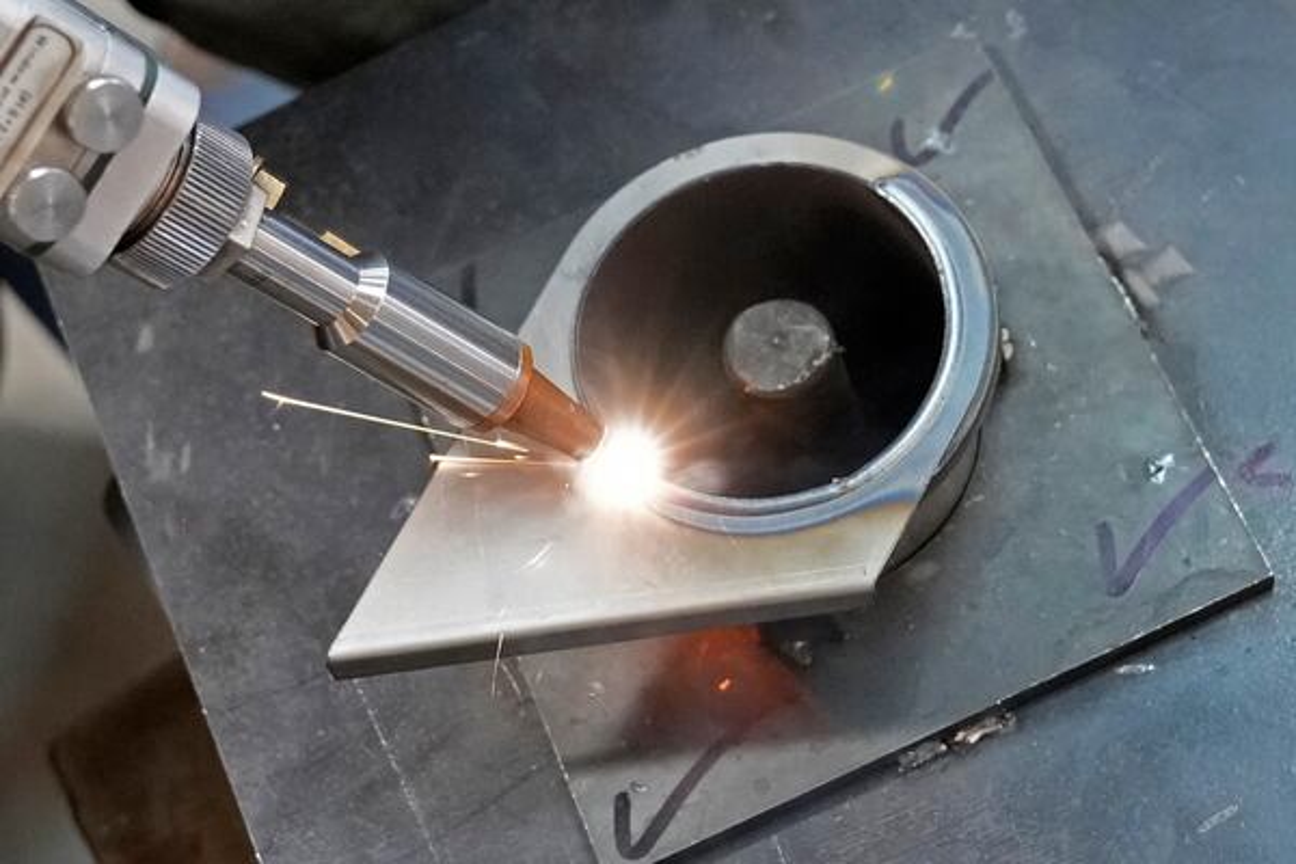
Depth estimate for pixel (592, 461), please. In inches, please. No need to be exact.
Roughly 27 inches.
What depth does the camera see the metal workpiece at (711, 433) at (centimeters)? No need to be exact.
74 centimeters or so.
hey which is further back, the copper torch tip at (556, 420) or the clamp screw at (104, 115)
The copper torch tip sits farther back.
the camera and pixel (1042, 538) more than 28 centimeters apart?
Yes
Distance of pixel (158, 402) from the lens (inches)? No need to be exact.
It's about 30 inches away.
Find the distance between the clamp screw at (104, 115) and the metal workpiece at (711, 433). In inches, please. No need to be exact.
Around 9 inches, point to point.
